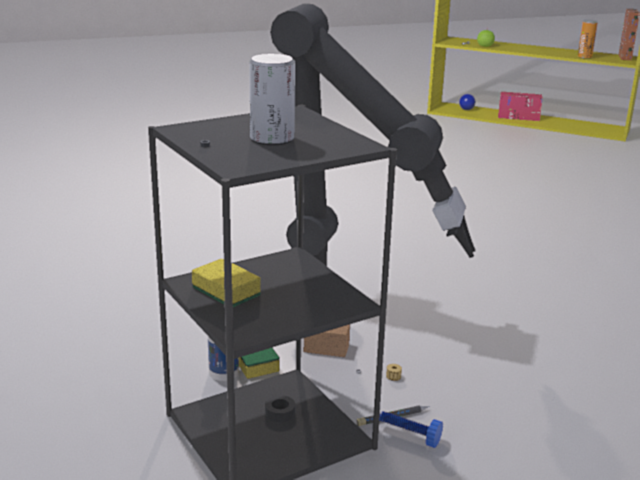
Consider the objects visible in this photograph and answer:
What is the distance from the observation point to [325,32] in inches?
66.12

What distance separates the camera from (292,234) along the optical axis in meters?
1.838

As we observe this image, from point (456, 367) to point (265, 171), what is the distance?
751 mm

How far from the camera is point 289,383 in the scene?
5.304 feet

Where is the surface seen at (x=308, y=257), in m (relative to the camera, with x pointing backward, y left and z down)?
(-1.512, 0.021, 0.031)

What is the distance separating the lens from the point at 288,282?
1.422 m

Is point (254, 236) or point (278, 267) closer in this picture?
point (278, 267)

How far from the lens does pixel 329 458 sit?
1.419 m

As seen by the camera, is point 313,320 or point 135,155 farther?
point 135,155

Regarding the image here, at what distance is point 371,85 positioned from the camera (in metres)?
1.656

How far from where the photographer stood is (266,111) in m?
1.217

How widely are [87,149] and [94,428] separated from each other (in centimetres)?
158.0

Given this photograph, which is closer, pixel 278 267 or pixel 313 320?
pixel 313 320

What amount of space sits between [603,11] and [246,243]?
4.344 m

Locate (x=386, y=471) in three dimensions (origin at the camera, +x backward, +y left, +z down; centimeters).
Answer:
(-141.2, -11.1, 38.8)

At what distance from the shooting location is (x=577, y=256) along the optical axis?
7.204 feet

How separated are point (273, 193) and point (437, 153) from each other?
3.162 ft

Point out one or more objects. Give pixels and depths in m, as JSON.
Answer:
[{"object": "bolt", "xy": [416, 427], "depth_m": 1.475}, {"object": "can", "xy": [272, 99], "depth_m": 1.209}]
